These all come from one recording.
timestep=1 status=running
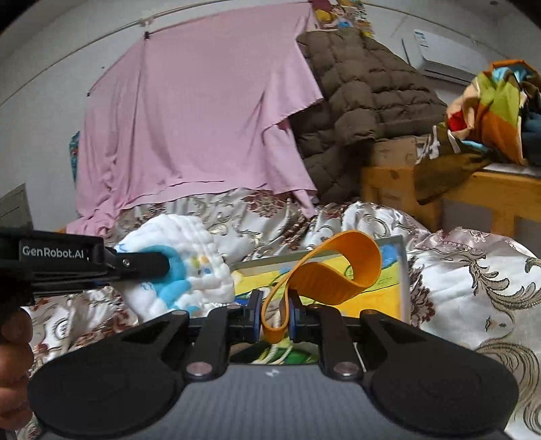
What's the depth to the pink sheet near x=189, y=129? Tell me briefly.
101.6cm or so.

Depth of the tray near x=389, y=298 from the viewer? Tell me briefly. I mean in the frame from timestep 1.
Somewhere near 30.2cm.

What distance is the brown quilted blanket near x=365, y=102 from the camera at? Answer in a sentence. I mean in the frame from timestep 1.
It's about 58.7cm away.

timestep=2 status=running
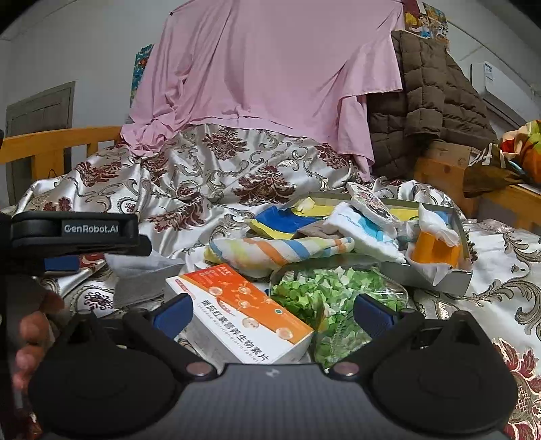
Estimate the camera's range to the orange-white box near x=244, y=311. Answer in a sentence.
The depth is 21.5cm.

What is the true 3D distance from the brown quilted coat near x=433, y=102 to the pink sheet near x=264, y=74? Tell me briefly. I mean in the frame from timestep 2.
About 75.8cm apart.

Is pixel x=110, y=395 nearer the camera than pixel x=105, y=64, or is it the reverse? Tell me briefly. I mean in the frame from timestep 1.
Pixel x=110, y=395, I think.

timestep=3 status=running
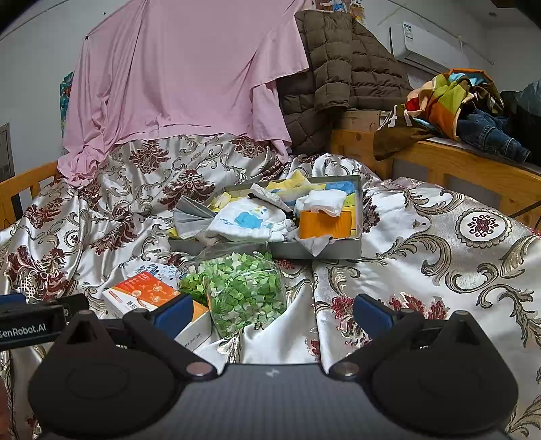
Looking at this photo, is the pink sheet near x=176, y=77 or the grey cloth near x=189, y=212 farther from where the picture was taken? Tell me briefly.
The pink sheet.

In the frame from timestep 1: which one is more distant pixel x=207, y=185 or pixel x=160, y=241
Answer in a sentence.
Pixel x=207, y=185 sits farther back.

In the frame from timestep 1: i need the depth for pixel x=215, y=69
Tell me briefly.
Around 99.1cm.

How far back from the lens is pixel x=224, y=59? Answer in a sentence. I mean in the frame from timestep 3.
I'd estimate 101.0cm.

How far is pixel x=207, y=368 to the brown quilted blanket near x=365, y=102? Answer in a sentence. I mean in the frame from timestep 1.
They're about 71.8cm apart.

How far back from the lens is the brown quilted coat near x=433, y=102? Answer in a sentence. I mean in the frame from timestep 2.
The depth is 60.7cm.

